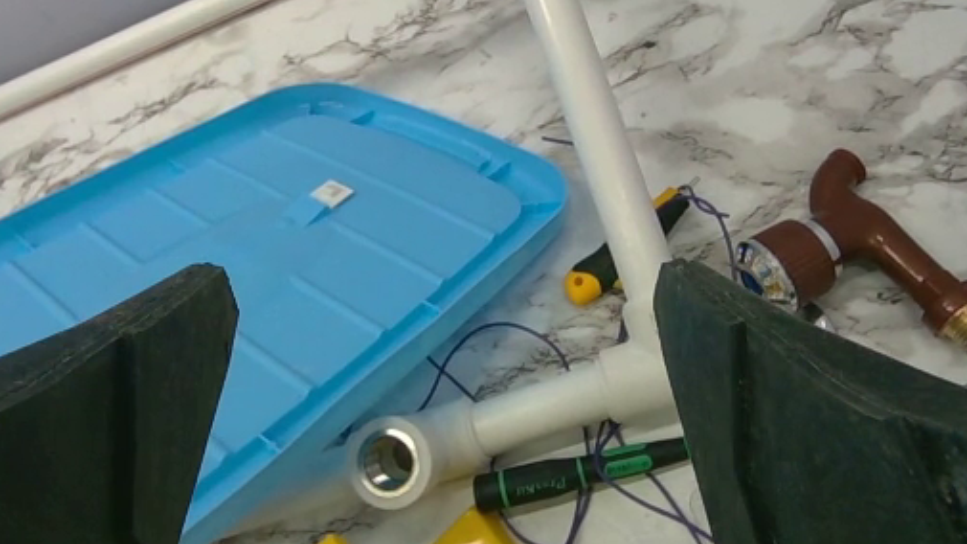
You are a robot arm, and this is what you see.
How far is the fingertip position from the blue lid? No need to be exact.

25cm.

